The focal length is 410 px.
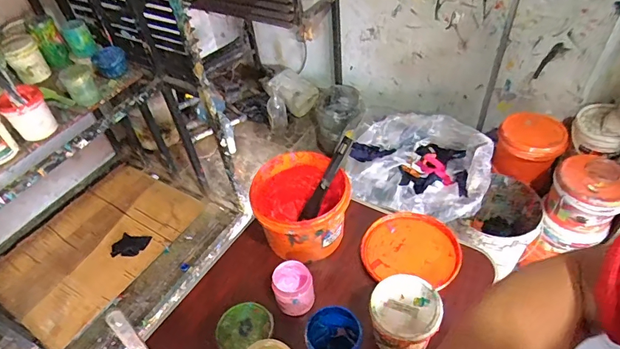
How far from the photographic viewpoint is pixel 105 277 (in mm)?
1635

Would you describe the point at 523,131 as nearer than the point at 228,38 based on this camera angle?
Yes

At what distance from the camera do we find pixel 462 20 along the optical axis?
154.5cm

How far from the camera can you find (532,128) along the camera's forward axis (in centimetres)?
145.4

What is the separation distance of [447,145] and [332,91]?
30.36 inches

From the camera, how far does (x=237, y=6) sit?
176.1 centimetres

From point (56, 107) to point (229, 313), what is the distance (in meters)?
1.002

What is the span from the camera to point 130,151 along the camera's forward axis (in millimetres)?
2100

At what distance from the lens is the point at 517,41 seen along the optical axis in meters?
1.461

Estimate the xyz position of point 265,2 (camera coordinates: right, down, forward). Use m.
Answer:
(-0.180, -0.692, 1.699)

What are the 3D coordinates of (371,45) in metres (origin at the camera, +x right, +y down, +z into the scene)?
(0.282, -0.582, 1.913)

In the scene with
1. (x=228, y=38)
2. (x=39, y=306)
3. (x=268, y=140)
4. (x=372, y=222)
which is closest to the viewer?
(x=372, y=222)

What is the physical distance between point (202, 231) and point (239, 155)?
446 millimetres

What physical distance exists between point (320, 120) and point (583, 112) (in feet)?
3.668

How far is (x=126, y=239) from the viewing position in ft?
5.755

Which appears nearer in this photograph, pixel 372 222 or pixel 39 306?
pixel 372 222

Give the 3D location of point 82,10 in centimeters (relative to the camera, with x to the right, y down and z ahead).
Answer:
(-80.6, -57.9, 148.0)

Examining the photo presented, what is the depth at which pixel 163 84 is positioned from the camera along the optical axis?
1482 mm

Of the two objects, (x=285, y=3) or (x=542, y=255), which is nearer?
(x=542, y=255)

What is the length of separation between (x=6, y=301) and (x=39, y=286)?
0.409ft

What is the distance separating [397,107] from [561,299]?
5.666 ft

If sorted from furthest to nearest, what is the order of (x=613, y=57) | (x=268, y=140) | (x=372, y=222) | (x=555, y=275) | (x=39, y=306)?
(x=268, y=140) → (x=39, y=306) → (x=613, y=57) → (x=372, y=222) → (x=555, y=275)

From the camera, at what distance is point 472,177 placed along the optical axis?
143.8 cm
